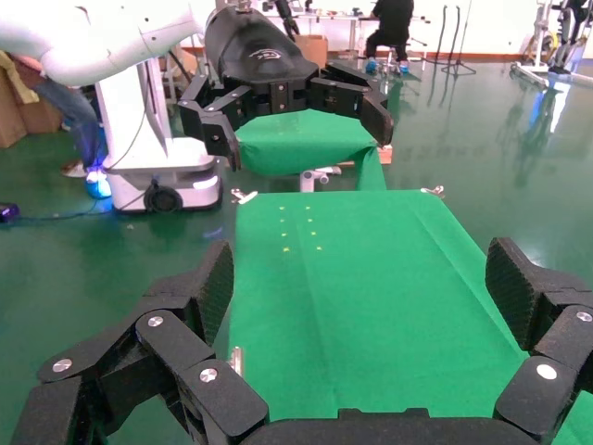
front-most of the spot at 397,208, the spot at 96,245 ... The spot at 397,208
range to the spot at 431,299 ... 0.714 m
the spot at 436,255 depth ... 0.820 m
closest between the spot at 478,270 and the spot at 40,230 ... The spot at 478,270
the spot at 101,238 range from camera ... 1.746 m
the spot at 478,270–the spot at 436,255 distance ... 0.088 m
